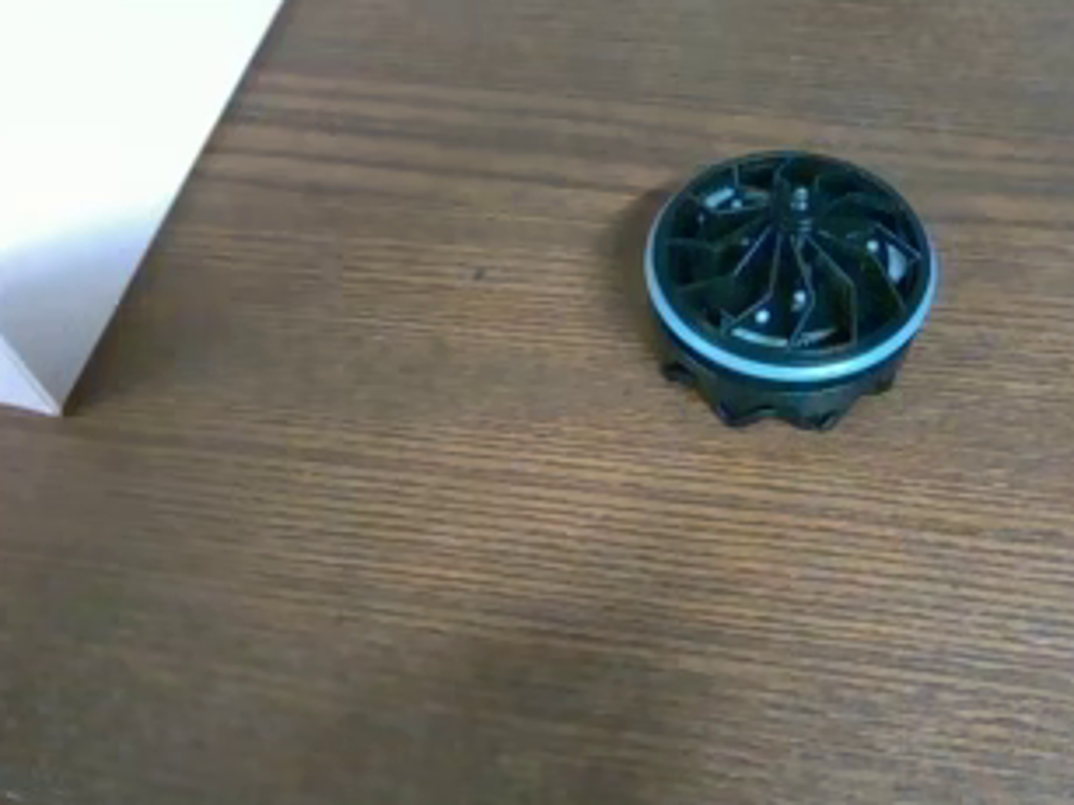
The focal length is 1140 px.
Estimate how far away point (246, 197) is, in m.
0.256
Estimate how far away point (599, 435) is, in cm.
21.9
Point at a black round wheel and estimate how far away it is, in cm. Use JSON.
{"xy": [795, 285], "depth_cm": 20.4}
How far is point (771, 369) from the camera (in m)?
0.198
